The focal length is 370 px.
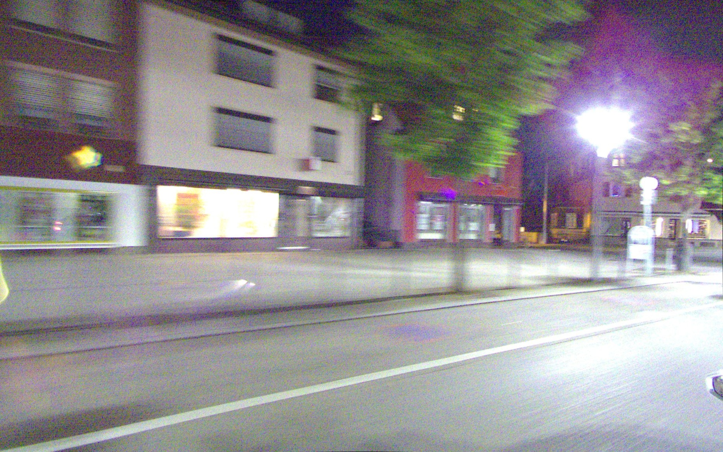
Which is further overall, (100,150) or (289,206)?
(289,206)

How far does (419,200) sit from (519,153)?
8092 mm

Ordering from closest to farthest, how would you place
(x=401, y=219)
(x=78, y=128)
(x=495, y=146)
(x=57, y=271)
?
(x=495, y=146)
(x=57, y=271)
(x=78, y=128)
(x=401, y=219)

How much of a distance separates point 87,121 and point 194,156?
11.2 feet

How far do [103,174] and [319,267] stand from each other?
7.94 m

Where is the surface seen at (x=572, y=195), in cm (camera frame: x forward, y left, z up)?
(4437, -2492, 378)

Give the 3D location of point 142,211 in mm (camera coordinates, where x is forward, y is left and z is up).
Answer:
(13348, 7994, 601)

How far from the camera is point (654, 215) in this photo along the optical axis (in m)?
37.0

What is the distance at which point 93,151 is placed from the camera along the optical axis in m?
12.4

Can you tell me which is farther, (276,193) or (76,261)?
(276,193)

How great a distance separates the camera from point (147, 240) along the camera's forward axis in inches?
531

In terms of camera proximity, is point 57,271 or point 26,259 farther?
point 26,259

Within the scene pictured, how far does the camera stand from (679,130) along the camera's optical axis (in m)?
13.2

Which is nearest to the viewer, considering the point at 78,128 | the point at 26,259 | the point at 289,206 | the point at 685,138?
the point at 26,259

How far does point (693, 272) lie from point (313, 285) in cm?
1364

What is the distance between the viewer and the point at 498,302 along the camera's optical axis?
288 inches

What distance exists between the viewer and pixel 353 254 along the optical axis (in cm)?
1573

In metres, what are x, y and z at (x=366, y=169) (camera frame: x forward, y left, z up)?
(23.11, -0.14, 3.53)

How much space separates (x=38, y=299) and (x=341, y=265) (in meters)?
7.82

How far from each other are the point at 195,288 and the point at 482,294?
611cm

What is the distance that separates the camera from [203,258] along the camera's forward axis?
41.3 feet

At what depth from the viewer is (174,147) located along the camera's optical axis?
45.5ft

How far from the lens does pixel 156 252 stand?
13319 mm
